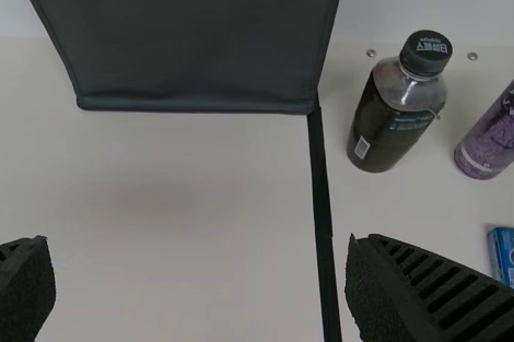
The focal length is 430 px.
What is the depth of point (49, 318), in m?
0.430
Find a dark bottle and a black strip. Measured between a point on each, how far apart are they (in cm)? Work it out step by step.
Dark bottle: pixel (402, 97), depth: about 39.6 cm
Black strip: pixel (320, 185), depth: about 50.1 cm
Offset across the image: about 9.1 cm
Depth offset = 50.1 - 39.6 = 10.5 cm
Distance = sqrt(offset across the image^2 + depth offset^2) = sqrt(9.1^2 + 10.5^2) = 13.9 cm
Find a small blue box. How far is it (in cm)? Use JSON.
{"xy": [512, 248], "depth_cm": 45.0}
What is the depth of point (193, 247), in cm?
46.6
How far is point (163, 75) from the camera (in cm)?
49.4
